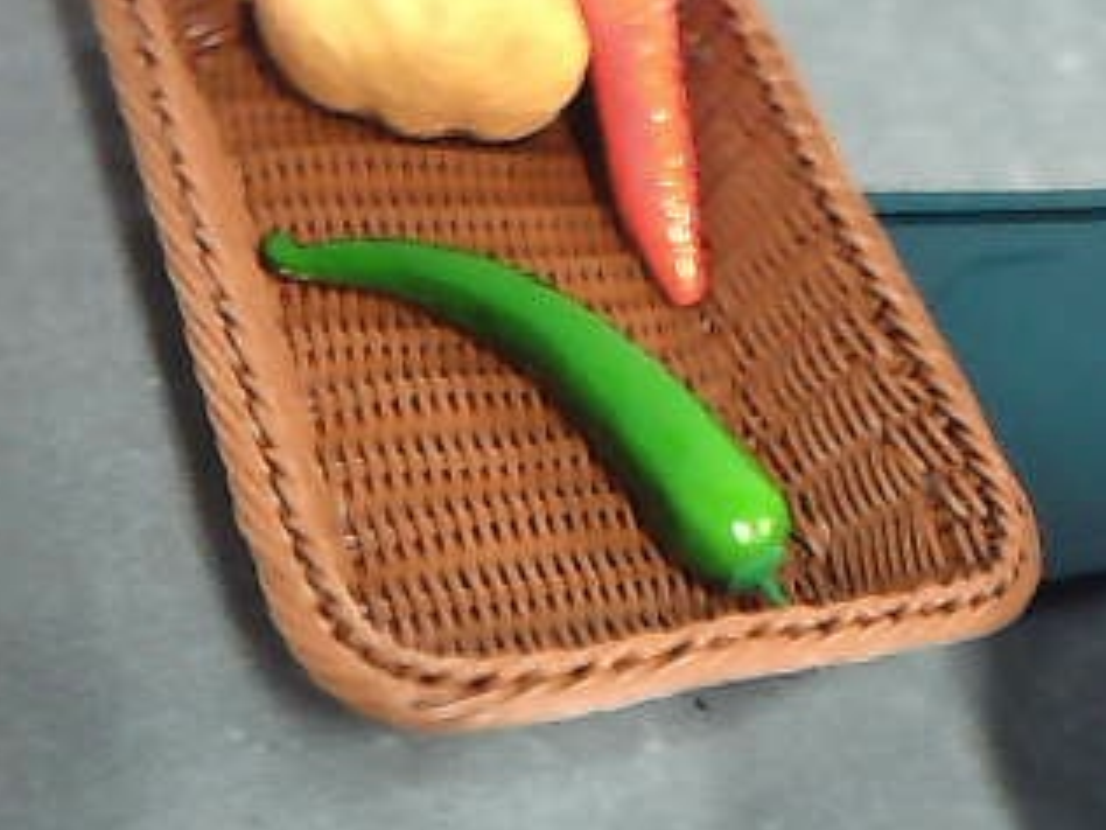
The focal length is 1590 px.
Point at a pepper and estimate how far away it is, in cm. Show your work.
Location: (554, 362)
Endpoints: (363, 239), (789, 546)
Span in pixels = √((789 − 363)² + (546 − 239)²) = 525 px
Real span ≈ 14.0 cm
Depth = focal length × real span ÷ span in pixels = 1590 × 14.0 ÷ 525 = 42.4 cm
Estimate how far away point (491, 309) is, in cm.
42.0
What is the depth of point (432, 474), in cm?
40.9
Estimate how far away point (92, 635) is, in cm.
36.5
